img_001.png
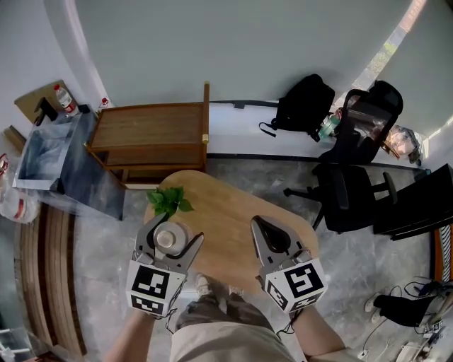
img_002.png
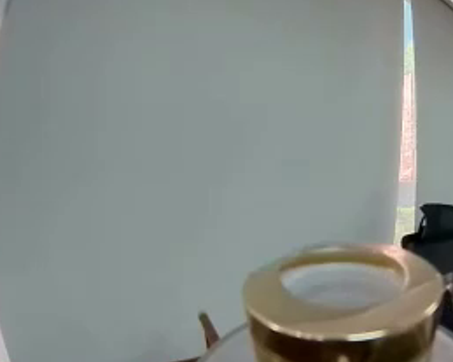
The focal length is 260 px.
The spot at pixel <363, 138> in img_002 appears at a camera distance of 1154 mm.
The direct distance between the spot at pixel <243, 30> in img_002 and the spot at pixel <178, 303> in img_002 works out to 1042 mm.
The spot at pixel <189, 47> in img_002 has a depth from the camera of 993 mm.
